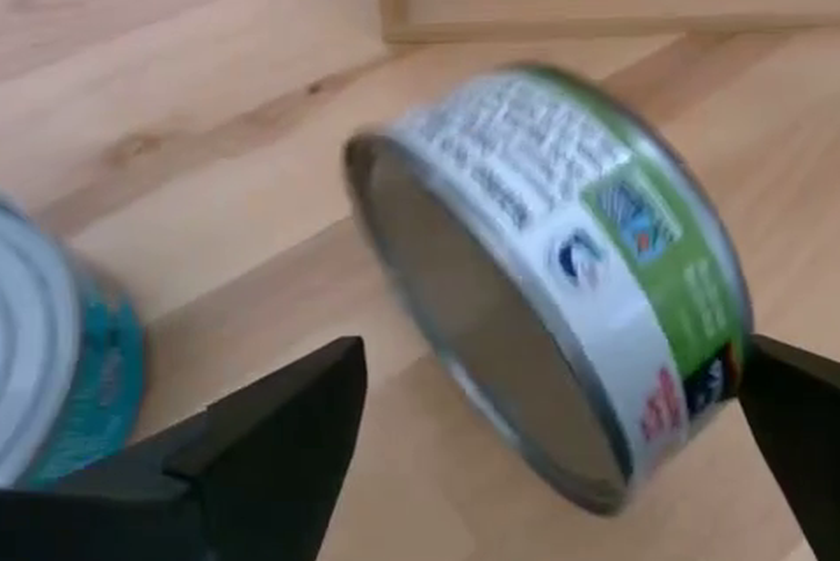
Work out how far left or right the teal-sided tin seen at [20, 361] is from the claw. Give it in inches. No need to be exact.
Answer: Roughly 4in left for the teal-sided tin seen at [20, 361].
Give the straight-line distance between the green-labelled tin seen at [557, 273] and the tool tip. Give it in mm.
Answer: roughly 34mm
